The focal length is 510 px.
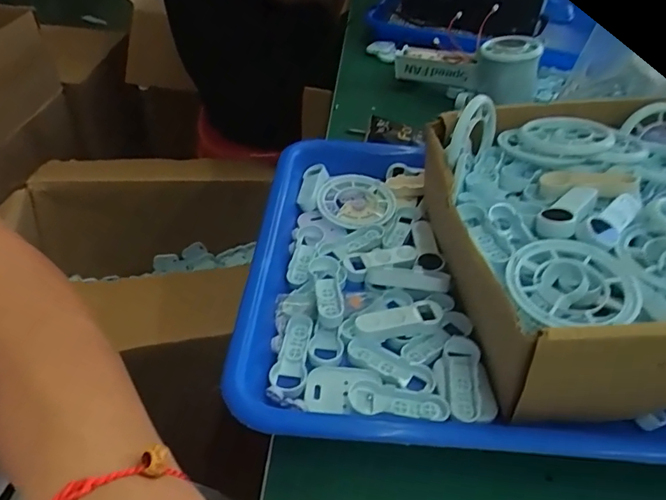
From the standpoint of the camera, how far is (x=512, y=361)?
22.7cm

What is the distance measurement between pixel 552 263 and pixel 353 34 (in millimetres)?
474

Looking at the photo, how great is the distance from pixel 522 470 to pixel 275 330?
14.2 cm

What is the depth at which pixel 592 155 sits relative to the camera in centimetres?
29.6

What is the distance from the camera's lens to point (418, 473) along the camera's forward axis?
0.229m

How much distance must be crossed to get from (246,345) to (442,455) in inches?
4.43

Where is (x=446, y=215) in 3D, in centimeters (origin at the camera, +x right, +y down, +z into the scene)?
(6.3, -1.9, 28.2)

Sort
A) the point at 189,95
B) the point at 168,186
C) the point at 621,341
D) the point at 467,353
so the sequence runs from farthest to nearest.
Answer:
the point at 189,95
the point at 168,186
the point at 467,353
the point at 621,341

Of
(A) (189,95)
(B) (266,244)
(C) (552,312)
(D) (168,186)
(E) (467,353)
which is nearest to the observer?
(C) (552,312)

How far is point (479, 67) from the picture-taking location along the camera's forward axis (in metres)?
0.473

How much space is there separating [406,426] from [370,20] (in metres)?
0.519

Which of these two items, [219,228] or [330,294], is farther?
[219,228]

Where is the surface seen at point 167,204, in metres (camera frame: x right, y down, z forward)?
(-0.273, -0.075, 0.837)

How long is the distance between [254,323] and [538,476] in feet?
0.517

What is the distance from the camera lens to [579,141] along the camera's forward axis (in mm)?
301

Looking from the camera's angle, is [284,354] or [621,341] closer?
[621,341]

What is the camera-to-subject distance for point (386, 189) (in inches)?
14.84

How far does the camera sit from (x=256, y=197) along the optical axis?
2.588 feet

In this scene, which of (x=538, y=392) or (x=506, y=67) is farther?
(x=506, y=67)

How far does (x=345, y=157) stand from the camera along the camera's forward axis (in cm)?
39.6

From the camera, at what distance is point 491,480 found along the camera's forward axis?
0.749ft

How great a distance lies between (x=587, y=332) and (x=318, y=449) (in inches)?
4.88

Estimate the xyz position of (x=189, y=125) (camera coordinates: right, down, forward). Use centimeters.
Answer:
(-35.2, -30.4, 124.4)
